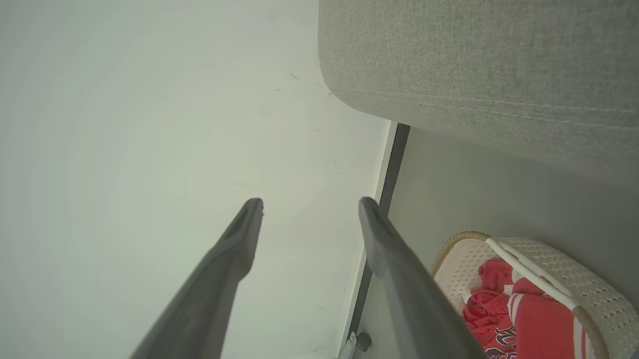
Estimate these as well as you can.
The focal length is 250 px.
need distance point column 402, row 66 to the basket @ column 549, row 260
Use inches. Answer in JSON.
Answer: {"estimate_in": 12.7}
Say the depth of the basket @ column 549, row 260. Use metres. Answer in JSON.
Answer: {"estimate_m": 0.306}
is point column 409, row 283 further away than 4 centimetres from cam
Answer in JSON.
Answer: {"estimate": true}
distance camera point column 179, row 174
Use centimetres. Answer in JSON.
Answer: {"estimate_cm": 57.9}
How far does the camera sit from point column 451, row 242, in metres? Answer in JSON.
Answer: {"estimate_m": 0.385}
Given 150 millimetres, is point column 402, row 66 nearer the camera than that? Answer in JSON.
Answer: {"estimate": false}
